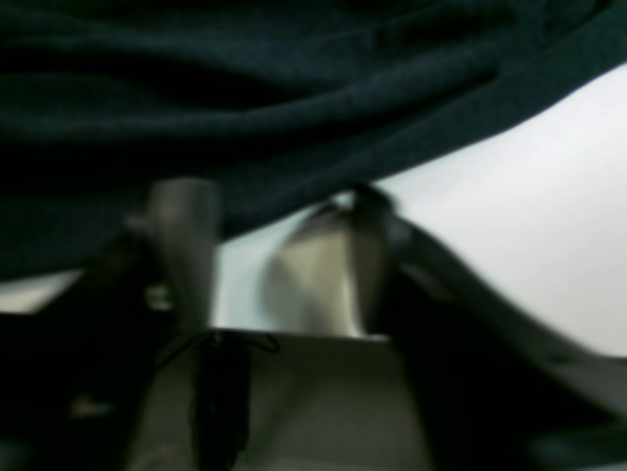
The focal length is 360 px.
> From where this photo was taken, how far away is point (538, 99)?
Depth: 12.7 centimetres.
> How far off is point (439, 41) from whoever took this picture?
That's 12.6 centimetres.
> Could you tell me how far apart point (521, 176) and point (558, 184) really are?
1.3 centimetres
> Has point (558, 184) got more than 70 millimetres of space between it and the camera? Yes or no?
Yes.
